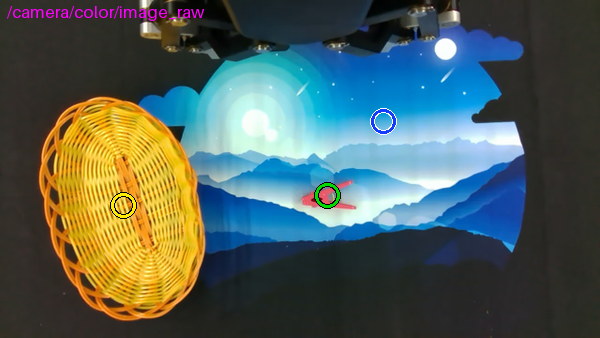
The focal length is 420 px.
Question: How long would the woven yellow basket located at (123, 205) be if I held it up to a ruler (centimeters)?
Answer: 21.4 centimeters

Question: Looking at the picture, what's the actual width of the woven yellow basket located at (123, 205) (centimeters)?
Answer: 14.8 centimeters

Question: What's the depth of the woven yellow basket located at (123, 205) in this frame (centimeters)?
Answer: 43.9 centimeters

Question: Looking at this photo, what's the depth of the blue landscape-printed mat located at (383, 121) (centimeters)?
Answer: 44.7 centimeters

